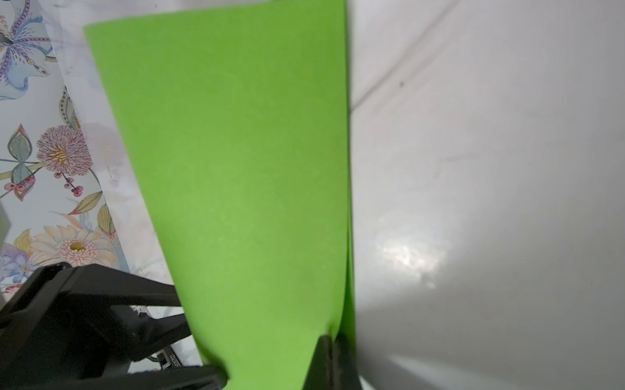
Of point (119, 50) and point (45, 246), the one in front from the camera's view is point (119, 50).
Point (223, 316) lies at roughly 0.12 meters from the camera.
Between point (110, 288) and point (212, 294), the lens is nearest to point (212, 294).
Compared with point (604, 167), point (215, 69) is farther from the lens by 0.04 meters.
Straight-line distance, point (110, 288) to point (45, 246): 0.57 meters.
